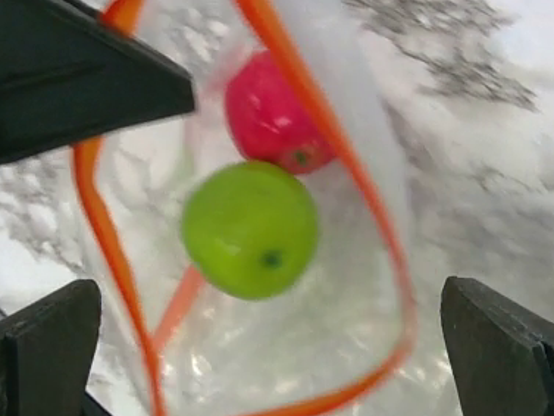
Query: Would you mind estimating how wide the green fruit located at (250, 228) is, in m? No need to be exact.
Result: Close to 0.07 m.
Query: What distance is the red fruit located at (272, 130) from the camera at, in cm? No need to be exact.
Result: Its depth is about 33 cm.
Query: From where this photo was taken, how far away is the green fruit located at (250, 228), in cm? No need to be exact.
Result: Close to 30 cm.
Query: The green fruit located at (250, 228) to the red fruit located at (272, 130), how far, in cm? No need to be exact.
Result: They're about 6 cm apart.
